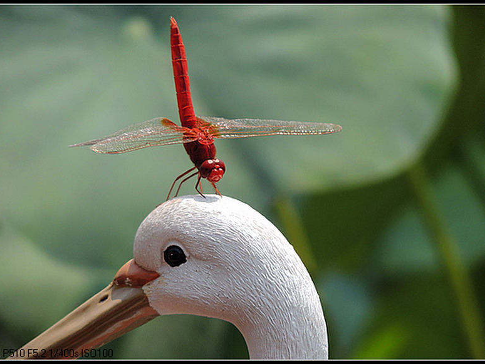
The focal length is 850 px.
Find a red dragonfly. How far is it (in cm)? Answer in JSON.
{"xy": [197, 129], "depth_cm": 22.0}
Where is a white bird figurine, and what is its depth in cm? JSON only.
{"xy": [201, 284], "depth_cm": 21.8}
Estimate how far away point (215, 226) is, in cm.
21.4
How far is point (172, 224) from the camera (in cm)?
21.6
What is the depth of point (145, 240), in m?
0.220
